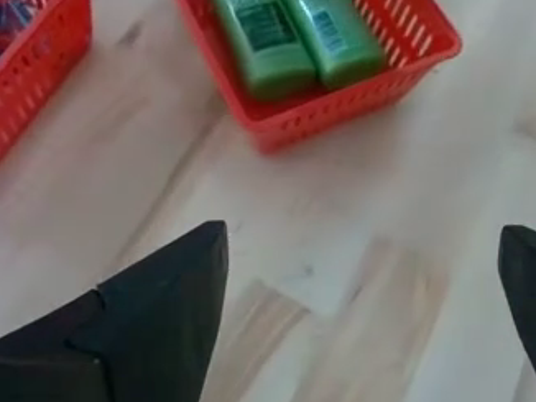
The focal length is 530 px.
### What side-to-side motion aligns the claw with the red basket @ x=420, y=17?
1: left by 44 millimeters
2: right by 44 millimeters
2: right by 44 millimeters

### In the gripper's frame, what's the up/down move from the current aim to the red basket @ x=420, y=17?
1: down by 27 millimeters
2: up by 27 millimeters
2: up by 27 millimeters

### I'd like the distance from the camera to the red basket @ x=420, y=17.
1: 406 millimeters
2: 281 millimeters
2: 281 millimeters

